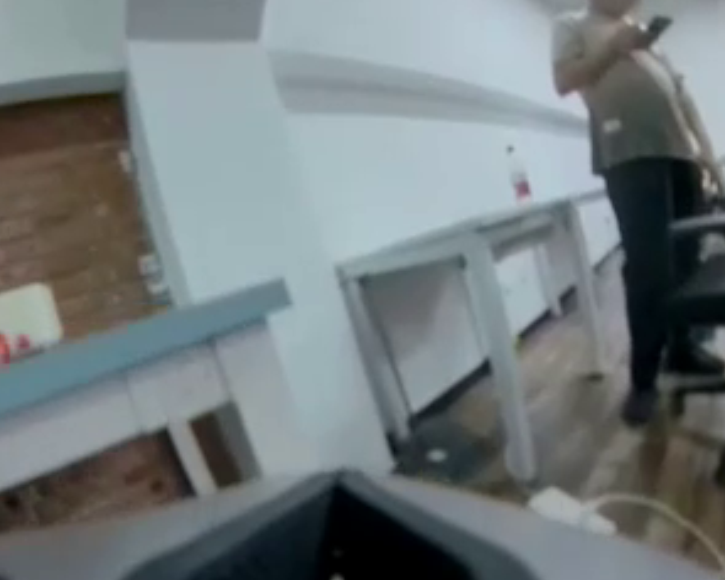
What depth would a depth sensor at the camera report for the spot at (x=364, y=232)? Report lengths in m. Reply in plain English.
The distance from the camera to the spot at (x=364, y=232) is 1.42 m.
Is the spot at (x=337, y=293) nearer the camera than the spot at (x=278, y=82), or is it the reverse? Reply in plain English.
Checking the spot at (x=337, y=293) against the spot at (x=278, y=82), the one with less depth is the spot at (x=337, y=293).
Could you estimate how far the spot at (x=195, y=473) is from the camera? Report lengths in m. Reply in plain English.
The estimated depth of the spot at (x=195, y=473) from the camera is 0.88 m.
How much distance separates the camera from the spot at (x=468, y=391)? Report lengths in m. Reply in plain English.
The depth of the spot at (x=468, y=391) is 1.73 m.
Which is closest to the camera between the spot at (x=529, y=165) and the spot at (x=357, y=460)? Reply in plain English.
Comparing the spot at (x=529, y=165) with the spot at (x=357, y=460), the nearer to the camera is the spot at (x=357, y=460).
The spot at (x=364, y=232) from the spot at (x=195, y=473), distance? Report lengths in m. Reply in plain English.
Straight-line distance, the spot at (x=364, y=232) to the spot at (x=195, y=473): 1.01 m.
